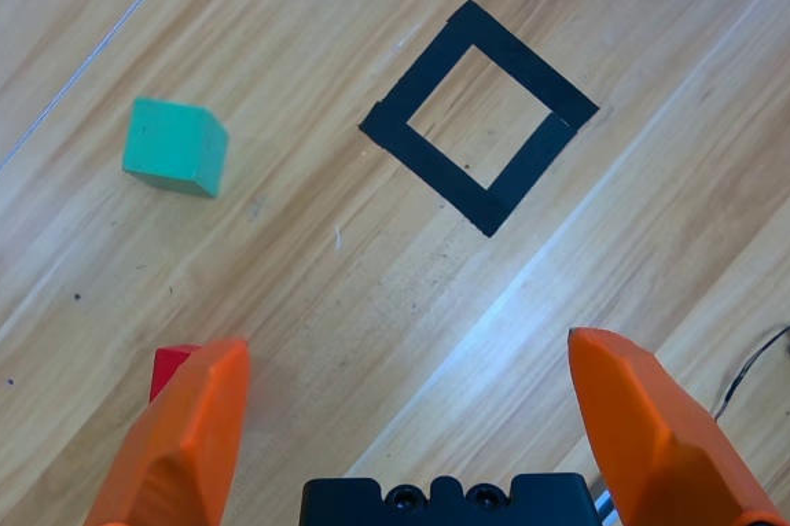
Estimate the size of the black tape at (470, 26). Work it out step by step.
Actual span ≈ 10.2 cm
Edge pixels: (414, 63), (543, 171)
Span in pixels = sqrt((543 - 414)^2 + (171 - 63)^2) = 168 px
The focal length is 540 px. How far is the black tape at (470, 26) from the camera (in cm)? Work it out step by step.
Distance = focal length * actual span / span in pixels = 540 * 10.2 / 168 = 32.8 cm
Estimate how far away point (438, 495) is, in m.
0.08
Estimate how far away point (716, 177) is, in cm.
31.9
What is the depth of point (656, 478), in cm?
9.8
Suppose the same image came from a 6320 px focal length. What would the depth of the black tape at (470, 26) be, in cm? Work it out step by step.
Distance = focal length * actual span / span in pixels = 6320 * 10.2 / 168 = 383.7 cm
